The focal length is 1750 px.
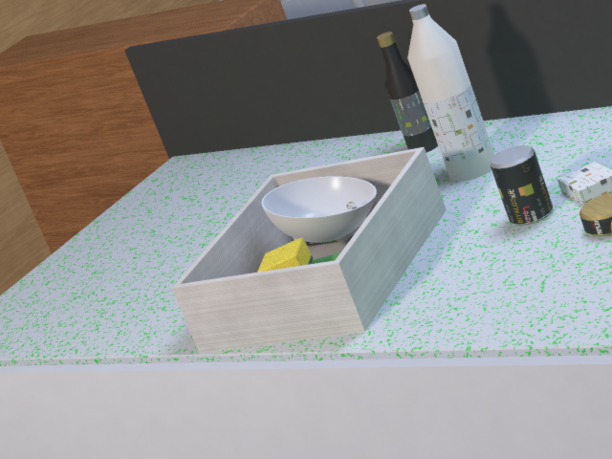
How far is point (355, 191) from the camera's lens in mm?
2952

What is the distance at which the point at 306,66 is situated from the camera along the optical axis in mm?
3450

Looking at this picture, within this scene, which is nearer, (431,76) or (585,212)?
(585,212)

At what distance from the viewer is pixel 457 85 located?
2.99 m

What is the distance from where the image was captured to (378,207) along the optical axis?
2.75m

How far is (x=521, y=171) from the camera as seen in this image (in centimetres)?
274.7

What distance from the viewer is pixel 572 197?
2814 mm

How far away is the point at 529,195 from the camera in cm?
276.2

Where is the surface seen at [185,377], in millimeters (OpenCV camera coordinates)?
(-169, 208, 2466)

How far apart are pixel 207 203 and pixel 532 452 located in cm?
135.8

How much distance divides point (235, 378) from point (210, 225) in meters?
0.92

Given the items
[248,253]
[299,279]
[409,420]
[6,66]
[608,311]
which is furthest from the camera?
[6,66]

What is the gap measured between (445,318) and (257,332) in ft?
1.03

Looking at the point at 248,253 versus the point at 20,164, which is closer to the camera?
the point at 248,253

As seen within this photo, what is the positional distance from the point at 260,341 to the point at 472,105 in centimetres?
60.2

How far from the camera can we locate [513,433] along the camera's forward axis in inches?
86.23

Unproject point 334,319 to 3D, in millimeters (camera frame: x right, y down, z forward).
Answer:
(43, 137, 2650)
